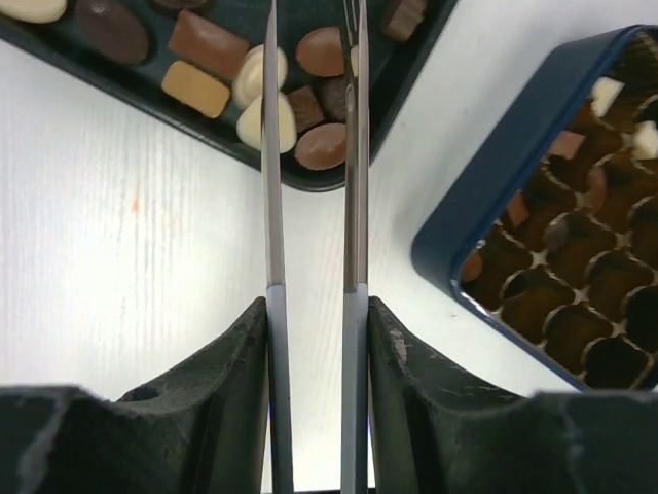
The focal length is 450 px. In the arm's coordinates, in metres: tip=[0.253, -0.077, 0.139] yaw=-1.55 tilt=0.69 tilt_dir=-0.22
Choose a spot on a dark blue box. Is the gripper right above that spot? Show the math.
Dark blue box: pixel (507, 162)
Where the gripper would land: (279, 233)
Gap right in the image ~ 0.128 m
Gap up in the image ~ 0.044 m
Image right, in the arm's axes = (cos(yaw), sin(yaw)) = (cos(-1.55), sin(-1.55)) = (0.021, -1.000)
Image up, in the arm's axes = (-sin(yaw), cos(yaw)) = (1.000, 0.021)
Move = gap right * image right + gap up * image up = 0.128 * (0.021, -1.000) + 0.044 * (1.000, 0.021) = (0.047, -0.127) m
Target = tip + move = (0.253, -0.077) + (0.047, -0.127) = (0.300, -0.204) m
Length of the move = sqrt(0.047**2 + (-0.127)**2) = 0.135 m
Lined up (within 0.02 m)? 0.135 >= 0.02, so no
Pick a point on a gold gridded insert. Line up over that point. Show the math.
Gold gridded insert: pixel (597, 280)
Where the gripper would land: (279, 233)
Gap right in the image ~ 0.209 m
Gap up in the image ~ -0.034 m
Image right, in the arm's axes = (cos(yaw), sin(yaw)) = (cos(-1.55), sin(-1.55)) = (0.021, -1.000)
Image up, in the arm's axes = (-sin(yaw), cos(yaw)) = (1.000, 0.021)
Move = gap right * image right + gap up * image up = 0.209 * (0.021, -1.000) + (-0.034) * (1.000, 0.021) = (-0.030, -0.210) m
Target = tip + move = (0.253, -0.077) + (-0.030, -0.210) = (0.223, -0.287) m
Length of the move = sqrt((-0.030)**2 + (-0.210)**2) = 0.212 m
Lined up already (within 0.02 m)? 0.212 >= 0.02, so no
